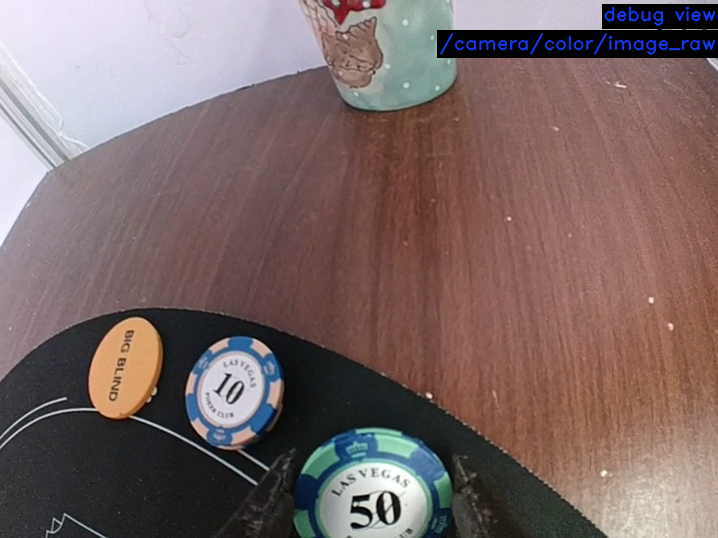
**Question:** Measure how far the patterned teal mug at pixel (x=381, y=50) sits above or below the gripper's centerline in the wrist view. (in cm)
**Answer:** up: 12.3cm

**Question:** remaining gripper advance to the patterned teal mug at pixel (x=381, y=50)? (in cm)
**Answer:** 13.4cm

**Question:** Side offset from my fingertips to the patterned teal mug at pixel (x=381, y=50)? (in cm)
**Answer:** right: 0.4cm

